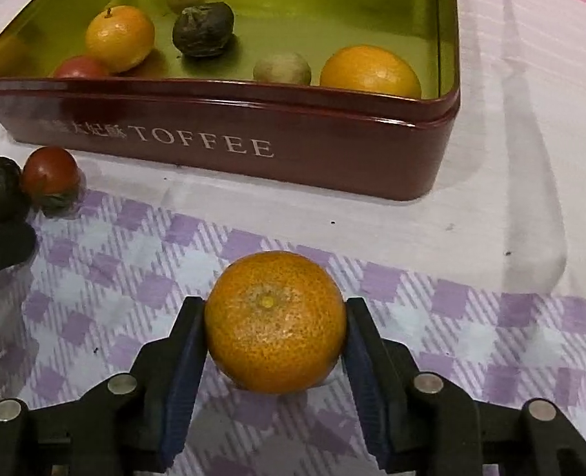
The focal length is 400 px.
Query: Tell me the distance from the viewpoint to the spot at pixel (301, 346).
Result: 0.100 meters
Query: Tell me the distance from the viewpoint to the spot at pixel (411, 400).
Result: 0.077 meters
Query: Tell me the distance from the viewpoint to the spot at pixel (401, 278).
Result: 0.135 meters
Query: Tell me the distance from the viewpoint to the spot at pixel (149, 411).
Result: 0.071 meters
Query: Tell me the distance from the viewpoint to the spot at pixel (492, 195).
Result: 0.145 meters
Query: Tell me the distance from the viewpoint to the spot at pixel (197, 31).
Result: 0.180 meters
